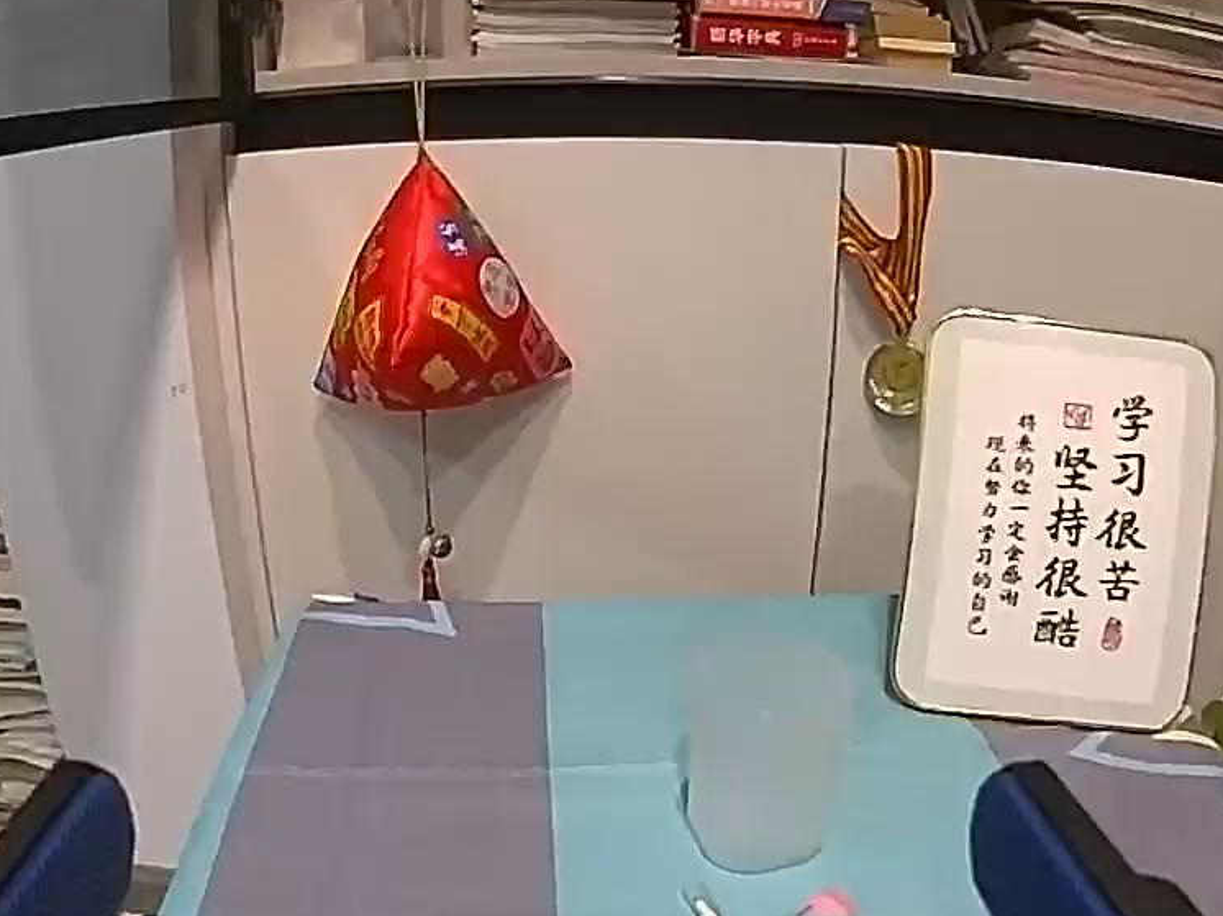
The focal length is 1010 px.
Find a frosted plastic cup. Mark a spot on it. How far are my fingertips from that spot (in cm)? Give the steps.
Where the fingertips would meet: at (563, 745), depth: about 13.1 cm
Frosted plastic cup: at (764, 703), depth: about 42.2 cm
Forward = object depth - fingertip depth = 42.2 - 13.1 = 29.1 cm
Right of the fingertips: about 8.6 cm
Down from the fingertips: about 6.1 cm
Distance = sqrt(forward^2 + right^2 + down^2) = sqrt(29.1^2 + 8.6^2 + 6.1^2) = 31.0 cm
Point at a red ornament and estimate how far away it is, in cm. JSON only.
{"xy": [436, 326], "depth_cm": 69.6}
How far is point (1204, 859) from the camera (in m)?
0.42
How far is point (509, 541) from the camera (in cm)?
91.5
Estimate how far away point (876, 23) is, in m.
0.82
